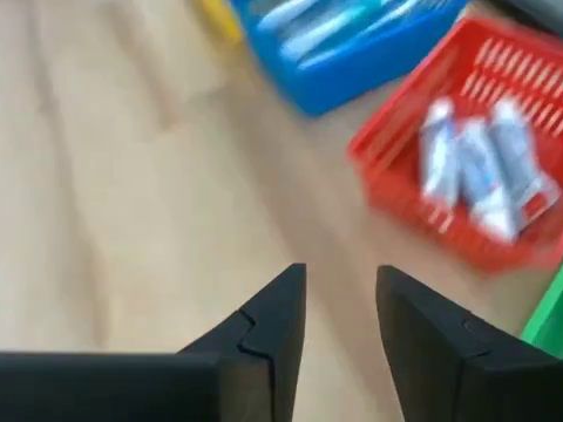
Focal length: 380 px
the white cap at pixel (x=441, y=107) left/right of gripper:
Right
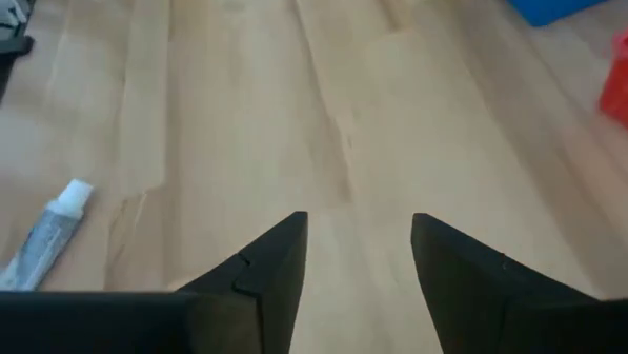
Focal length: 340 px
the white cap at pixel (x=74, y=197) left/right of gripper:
Left
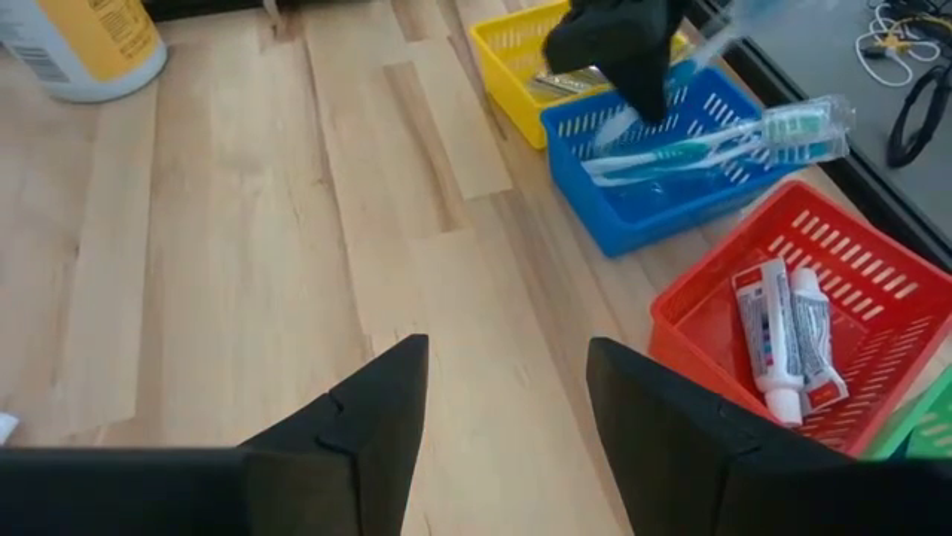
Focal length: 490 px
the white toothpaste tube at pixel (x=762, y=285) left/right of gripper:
Right
